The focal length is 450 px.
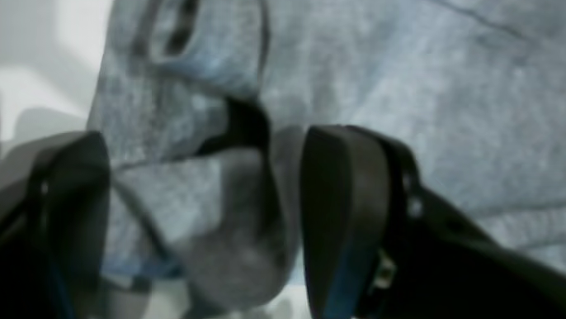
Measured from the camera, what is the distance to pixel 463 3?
0.15 metres

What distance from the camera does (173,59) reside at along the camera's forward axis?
0.11 metres

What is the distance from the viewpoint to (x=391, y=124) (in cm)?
14.7

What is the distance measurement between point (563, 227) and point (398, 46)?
10.6cm

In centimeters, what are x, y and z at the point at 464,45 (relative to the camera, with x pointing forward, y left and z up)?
(15.6, -5.6, 3.5)

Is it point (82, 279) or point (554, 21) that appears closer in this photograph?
point (82, 279)

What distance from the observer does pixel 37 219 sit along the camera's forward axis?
0.07 metres

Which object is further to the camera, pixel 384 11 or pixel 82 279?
pixel 384 11

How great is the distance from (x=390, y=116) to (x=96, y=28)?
9.0 cm

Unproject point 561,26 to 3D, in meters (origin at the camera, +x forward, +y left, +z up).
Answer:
(0.174, -0.094, 0.045)

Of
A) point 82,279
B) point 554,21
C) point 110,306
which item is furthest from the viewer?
point 554,21

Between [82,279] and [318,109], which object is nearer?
[82,279]

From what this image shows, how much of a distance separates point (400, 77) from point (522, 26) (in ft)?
0.16

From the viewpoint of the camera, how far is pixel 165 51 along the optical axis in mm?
108

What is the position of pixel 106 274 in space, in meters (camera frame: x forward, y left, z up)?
(0.121, 0.051, -0.033)

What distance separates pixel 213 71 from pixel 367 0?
0.172 feet

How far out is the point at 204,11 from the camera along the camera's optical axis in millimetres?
106

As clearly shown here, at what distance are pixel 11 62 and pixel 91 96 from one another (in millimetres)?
20

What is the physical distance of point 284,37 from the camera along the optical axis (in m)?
0.12

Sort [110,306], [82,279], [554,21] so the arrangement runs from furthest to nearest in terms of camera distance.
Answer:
1. [554,21]
2. [110,306]
3. [82,279]

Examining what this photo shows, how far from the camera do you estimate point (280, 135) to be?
0.12 metres

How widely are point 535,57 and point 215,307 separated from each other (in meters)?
0.14

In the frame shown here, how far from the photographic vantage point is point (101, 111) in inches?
4.32
